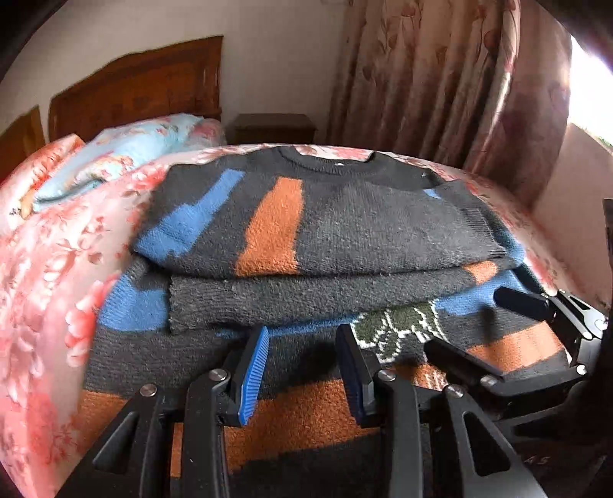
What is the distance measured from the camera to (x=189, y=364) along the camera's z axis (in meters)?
0.112

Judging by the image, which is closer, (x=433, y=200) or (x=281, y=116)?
(x=433, y=200)

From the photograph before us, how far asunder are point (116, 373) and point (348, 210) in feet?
0.686

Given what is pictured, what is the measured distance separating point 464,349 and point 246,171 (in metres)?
0.268

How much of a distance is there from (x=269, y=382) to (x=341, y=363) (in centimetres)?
3.9

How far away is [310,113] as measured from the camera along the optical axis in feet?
4.570

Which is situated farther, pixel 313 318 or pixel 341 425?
pixel 313 318

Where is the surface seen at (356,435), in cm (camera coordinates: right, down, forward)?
(2.8, 8.6, 9.5)

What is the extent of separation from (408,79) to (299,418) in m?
0.968

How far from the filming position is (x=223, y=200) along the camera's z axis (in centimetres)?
19.5

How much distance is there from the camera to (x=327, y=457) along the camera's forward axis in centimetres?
8.7

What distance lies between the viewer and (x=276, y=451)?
8.8cm

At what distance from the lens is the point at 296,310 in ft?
0.440

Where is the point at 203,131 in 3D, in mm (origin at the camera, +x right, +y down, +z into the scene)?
(-516, -710, 1009)

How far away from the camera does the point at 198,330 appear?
12.6 centimetres

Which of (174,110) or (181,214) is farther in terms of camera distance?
(174,110)

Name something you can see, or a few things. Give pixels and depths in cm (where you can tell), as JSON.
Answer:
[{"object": "pink floral cover", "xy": [58, 249]}, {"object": "dark grey knitted sweater", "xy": [345, 230], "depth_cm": 17.4}, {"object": "wooden headboard", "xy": [146, 88]}, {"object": "dark nightstand", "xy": [272, 128], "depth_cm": 118.3}]

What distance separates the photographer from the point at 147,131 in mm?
671
